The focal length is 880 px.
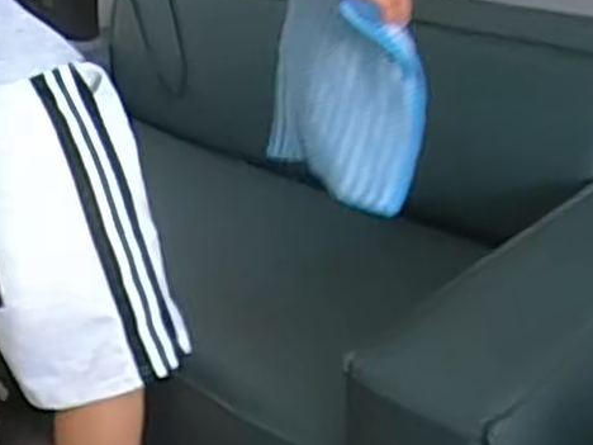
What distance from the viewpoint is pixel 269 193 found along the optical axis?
1.625 m

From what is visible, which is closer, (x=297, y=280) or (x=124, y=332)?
(x=124, y=332)

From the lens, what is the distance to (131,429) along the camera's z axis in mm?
1135

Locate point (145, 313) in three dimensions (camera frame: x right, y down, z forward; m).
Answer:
(-0.176, 0.106, 1.027)

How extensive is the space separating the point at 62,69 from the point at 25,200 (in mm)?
144

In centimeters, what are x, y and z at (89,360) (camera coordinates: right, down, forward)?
(-23.8, 15.9, 102.0)

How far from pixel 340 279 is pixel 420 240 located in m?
0.167

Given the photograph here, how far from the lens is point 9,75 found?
33.91 inches

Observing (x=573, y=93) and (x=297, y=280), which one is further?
(x=297, y=280)

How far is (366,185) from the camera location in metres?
0.962

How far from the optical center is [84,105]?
36.78 inches

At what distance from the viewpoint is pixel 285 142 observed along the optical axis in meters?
1.087

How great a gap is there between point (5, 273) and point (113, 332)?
0.464 feet

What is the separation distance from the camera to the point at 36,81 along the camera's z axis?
2.910ft

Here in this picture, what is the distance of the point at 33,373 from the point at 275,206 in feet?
2.214

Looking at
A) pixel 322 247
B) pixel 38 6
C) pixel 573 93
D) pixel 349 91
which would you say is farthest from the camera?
pixel 322 247

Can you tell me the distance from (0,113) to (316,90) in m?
0.340

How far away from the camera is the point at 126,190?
98.7 cm

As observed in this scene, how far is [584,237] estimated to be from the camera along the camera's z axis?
113.2 centimetres

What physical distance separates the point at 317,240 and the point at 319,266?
0.051 m

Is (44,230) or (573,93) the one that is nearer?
(44,230)

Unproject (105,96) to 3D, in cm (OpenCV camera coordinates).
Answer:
(-21.0, -13.8, 96.9)

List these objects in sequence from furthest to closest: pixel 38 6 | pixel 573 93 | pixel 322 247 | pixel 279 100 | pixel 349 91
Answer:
pixel 322 247 > pixel 573 93 > pixel 279 100 > pixel 349 91 > pixel 38 6
